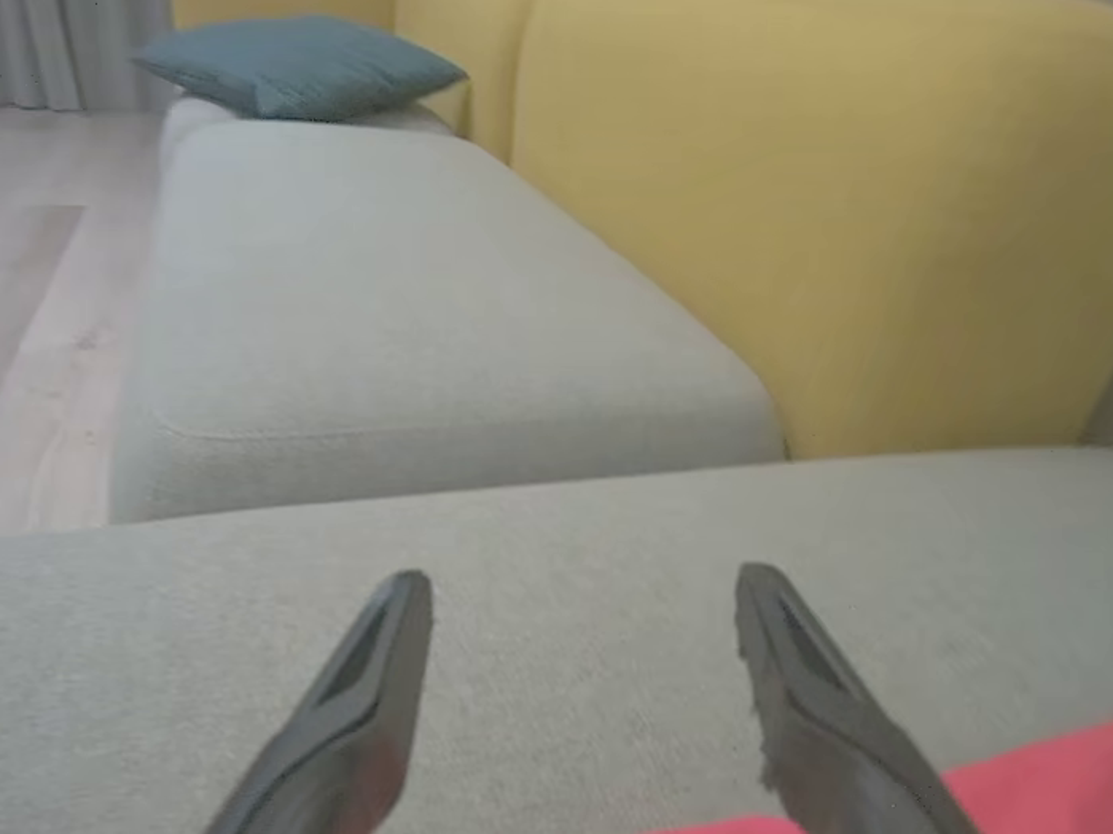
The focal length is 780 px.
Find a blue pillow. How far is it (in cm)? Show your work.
Position in the image: (295, 62)
Endpoints: (134, 60), (466, 75)
Size in pixels = √((466 − 134)² + (75 − 60)²) = 332 px
Actual size ≈ 66.2 cm
Depth = focal length × actual size / size in pixels = 780 × 66.2 / 332 = 155.5 cm
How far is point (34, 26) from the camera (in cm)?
275.2
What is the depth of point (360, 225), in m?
0.867
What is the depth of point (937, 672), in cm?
35.5
